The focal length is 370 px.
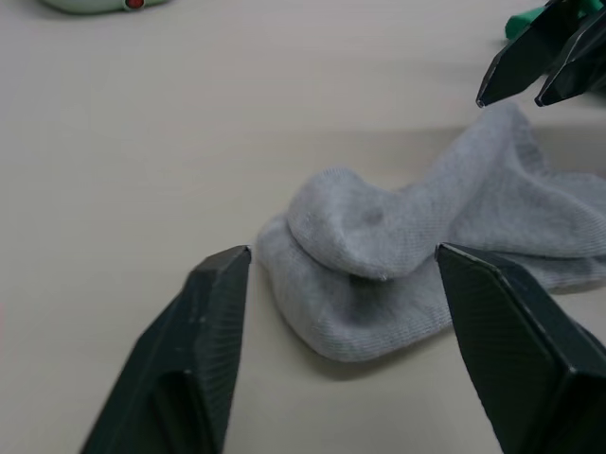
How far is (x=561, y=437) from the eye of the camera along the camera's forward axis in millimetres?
58

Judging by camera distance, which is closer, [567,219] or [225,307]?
[225,307]

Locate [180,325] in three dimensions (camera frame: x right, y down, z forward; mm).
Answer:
(-21, 17, 62)

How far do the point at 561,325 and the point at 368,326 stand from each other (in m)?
0.070

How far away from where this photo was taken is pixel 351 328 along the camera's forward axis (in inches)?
4.91

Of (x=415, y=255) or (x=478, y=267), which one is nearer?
(x=478, y=267)

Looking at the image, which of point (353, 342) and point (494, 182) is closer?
point (353, 342)

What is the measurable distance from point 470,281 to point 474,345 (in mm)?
13

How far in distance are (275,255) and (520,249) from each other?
10.9cm

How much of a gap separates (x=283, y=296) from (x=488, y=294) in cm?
7.8

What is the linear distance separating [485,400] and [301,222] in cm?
8.9

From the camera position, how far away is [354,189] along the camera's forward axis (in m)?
0.159

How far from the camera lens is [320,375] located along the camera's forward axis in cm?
11.8

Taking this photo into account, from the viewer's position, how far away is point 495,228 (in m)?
0.171

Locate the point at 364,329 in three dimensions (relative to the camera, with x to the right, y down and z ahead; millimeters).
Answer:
(20, 35, 124)

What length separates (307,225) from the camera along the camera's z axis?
0.144 m

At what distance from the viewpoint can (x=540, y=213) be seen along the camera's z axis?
0.179 metres

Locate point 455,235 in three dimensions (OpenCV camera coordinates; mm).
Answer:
(67, 4, 163)

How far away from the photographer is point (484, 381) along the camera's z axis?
0.242ft

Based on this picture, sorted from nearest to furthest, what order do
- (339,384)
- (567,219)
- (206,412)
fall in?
(206,412), (339,384), (567,219)

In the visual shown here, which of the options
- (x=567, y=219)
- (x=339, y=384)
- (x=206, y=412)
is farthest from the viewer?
(x=567, y=219)

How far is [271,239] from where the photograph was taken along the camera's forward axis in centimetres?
15.2

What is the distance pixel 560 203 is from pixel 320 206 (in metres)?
0.122
